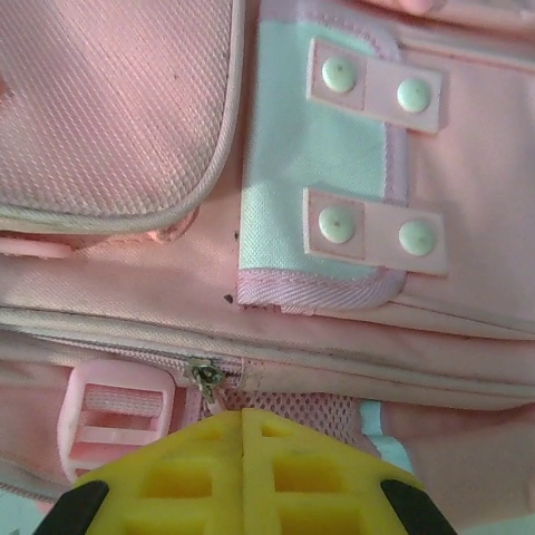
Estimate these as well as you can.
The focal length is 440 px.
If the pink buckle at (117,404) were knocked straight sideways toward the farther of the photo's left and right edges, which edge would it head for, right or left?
right
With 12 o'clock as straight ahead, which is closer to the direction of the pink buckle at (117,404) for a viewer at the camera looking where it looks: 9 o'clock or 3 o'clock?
9 o'clock
